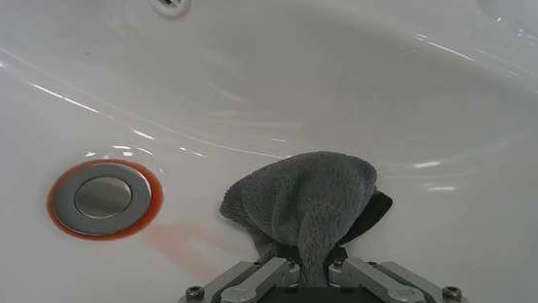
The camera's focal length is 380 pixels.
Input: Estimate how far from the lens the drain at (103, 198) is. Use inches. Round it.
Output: 10
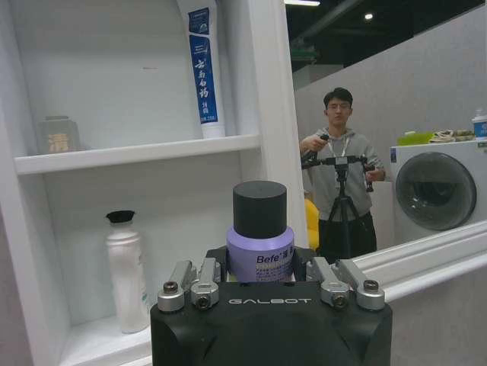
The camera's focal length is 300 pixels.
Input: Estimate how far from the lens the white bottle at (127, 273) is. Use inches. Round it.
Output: 14
